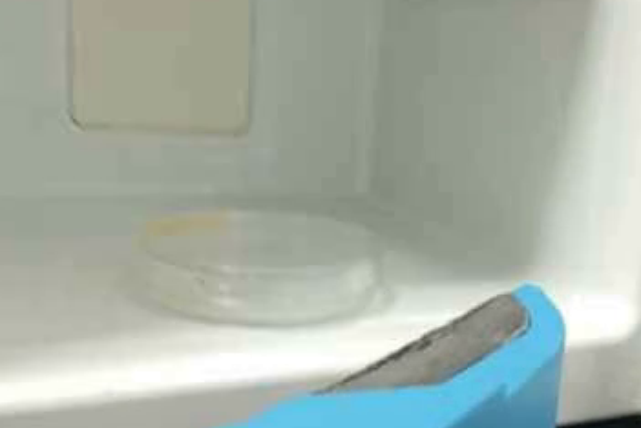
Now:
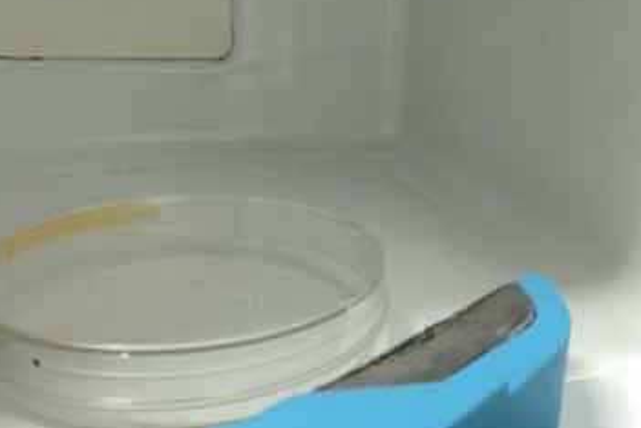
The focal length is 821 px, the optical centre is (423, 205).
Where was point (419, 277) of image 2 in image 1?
[393, 270]
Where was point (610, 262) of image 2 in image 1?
[519, 264]
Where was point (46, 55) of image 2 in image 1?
[113, 125]
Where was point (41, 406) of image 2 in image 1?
[186, 310]
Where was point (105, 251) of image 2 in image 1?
[194, 242]
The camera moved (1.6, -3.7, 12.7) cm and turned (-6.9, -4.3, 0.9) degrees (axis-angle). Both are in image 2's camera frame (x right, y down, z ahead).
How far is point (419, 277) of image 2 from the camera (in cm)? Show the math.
Same point in image 1: (393, 270)
Lens distortion: small
Without the rotation = (393, 270) rotated by (6.9, 4.3, -0.9) degrees = (455, 171)
Disparity in y = 171 − 277 = -106 px
Pixels from centre = 171 − 205 = -34 px
Depth = (focal length × move down − pixels from centre × move ahead) / disparity = (821 × (-3.7) − (-34) × 12.7) / (-106) = (-3037.7 − (-431.8)) / (-106) = -2605.9 / (-106) = 24.6 cm
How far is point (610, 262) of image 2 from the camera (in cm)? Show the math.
Same point in image 1: (519, 264)
Lens distortion: small
Without the rotation = (519, 264) rotated by (6.9, 4.3, -0.9) degrees = (582, 163)
Disparity in y = 163 − 262 = -99 px
Pixels from centre = 163 − 205 = -42 px
Depth = (focal length × move down − pixels from centre × move ahead) / disparity = (821 × (-3.7) − (-42) × 12.7) / (-99) = (-3037.7 − (-533.4)) / (-99) = -2504.3 / (-99) = 25.3 cm
